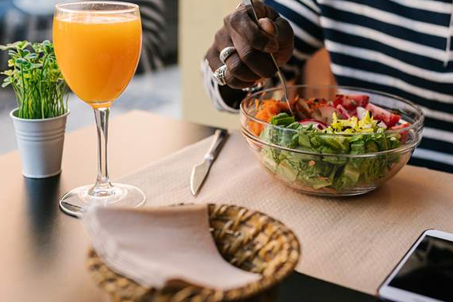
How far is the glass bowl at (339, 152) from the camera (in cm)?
87.7
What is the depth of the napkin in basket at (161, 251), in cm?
58.3
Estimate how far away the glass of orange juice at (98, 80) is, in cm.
86.1
